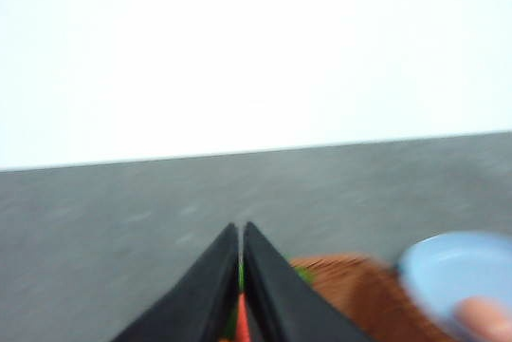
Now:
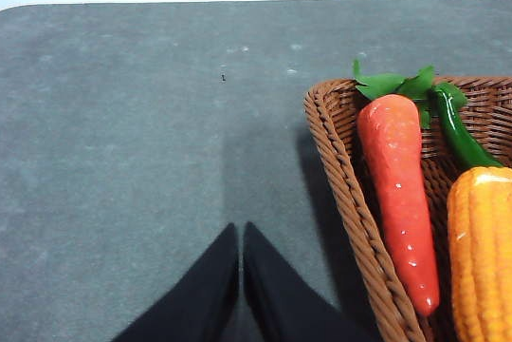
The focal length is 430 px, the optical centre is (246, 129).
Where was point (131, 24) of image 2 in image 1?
[33, 194]
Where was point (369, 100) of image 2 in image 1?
hidden
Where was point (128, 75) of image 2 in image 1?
[31, 258]
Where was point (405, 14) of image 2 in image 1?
[277, 169]
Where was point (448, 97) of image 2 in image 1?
hidden
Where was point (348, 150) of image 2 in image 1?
hidden
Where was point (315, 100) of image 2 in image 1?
hidden
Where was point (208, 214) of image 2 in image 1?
out of view
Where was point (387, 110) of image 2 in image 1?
hidden
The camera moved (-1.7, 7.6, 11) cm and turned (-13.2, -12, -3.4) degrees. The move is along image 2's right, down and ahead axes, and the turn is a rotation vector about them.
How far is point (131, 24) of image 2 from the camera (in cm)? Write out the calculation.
Same point in image 1: (33, 194)
Lens distortion: small
With the camera's turn undone = (33, 194) rotated by (13.2, 12, 3.4) degrees = (137, 84)
Parallax in y = 84 - 24 = 60 px
Pixels from centre = 84 - 129 = -45 px
Depth = (focal length × move down - pixels from centre × move ahead) / parallax = (430 × 7.6 - (-45) × 11) / 60 = (3268 - (-495)) / 60 = 3763 / 60 = 62.7 cm
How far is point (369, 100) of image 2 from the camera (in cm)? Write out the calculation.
Same point in image 1: hidden, so can't triangulate
Depth ≈ 30.6 cm
